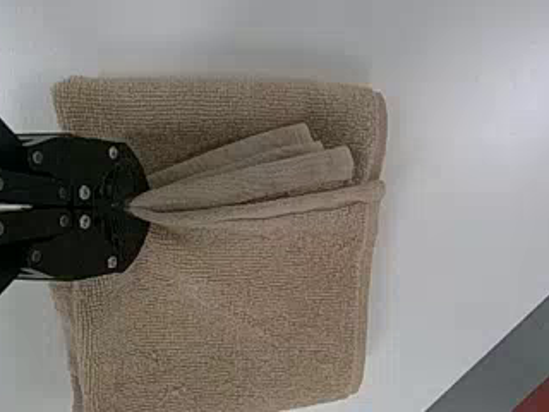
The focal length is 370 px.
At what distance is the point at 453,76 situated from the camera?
0.806ft

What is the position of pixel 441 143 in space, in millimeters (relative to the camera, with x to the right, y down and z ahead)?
(116, -44, 258)

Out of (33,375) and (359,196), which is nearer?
(359,196)

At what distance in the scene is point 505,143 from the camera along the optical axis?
0.880ft

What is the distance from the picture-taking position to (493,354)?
1.527m

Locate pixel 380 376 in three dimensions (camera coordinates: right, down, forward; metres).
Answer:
(0.088, 0.143, 0.310)

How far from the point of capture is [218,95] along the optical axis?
216mm

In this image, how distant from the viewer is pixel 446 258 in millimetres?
288

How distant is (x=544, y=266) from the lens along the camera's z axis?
1.016ft

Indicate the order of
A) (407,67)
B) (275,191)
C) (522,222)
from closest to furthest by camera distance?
(275,191), (407,67), (522,222)

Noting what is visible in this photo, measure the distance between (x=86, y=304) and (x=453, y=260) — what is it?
0.259 metres

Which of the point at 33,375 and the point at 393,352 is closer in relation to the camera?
the point at 33,375

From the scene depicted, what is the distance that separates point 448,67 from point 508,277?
0.180 meters

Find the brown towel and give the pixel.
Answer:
(223, 318)

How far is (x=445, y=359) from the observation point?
0.319 m

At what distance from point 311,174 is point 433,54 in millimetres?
118

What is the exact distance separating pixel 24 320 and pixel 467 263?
320 mm

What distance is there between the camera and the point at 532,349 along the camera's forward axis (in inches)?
61.84
